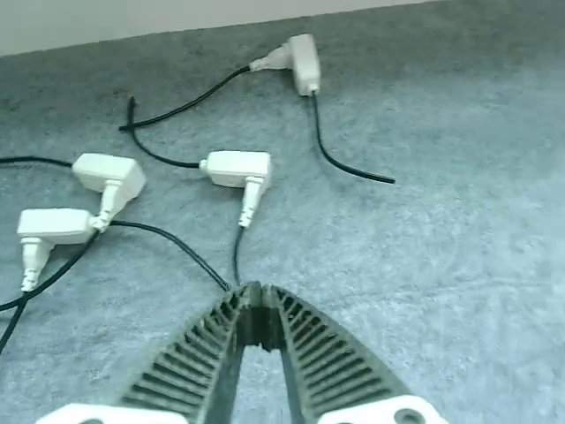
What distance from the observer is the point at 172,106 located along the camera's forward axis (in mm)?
364

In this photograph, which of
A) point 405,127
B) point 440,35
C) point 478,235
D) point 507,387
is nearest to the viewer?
point 507,387

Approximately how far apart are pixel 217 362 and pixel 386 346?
21.8 centimetres

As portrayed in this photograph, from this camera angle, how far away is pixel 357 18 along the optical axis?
402 mm

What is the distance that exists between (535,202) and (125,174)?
1.059ft

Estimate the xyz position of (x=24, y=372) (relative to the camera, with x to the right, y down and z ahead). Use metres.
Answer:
(-0.187, 0.112, 0.277)

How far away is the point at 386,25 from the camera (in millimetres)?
397

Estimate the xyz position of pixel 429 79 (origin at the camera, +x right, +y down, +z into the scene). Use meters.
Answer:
(0.126, -0.123, 0.369)

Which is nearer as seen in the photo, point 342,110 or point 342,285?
point 342,285

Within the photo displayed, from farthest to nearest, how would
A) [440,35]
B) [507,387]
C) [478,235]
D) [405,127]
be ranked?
1. [440,35]
2. [405,127]
3. [478,235]
4. [507,387]

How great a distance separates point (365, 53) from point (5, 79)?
34.7 cm

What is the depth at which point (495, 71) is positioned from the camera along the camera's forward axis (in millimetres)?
369

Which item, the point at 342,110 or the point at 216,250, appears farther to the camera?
the point at 342,110

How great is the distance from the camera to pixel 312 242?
31.0 cm

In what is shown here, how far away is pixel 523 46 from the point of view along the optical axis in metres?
0.382

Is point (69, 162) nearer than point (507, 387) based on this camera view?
No

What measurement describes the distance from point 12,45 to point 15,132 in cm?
10.9

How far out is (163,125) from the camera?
35.5 centimetres

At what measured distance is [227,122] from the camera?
355 mm

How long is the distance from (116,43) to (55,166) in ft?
0.467

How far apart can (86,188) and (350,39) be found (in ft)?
0.912

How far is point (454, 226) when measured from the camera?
31.4 centimetres

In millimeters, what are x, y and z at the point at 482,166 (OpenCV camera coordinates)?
(158, -38, 333)
